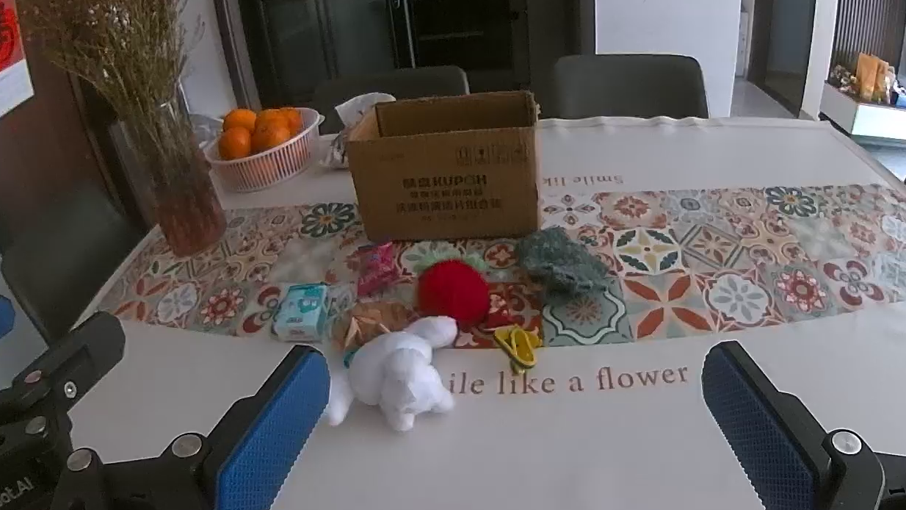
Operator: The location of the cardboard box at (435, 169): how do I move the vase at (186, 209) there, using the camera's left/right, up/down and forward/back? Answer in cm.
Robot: right 42.4; up 4.5; back 4.3
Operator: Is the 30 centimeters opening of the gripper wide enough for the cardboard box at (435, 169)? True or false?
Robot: True.
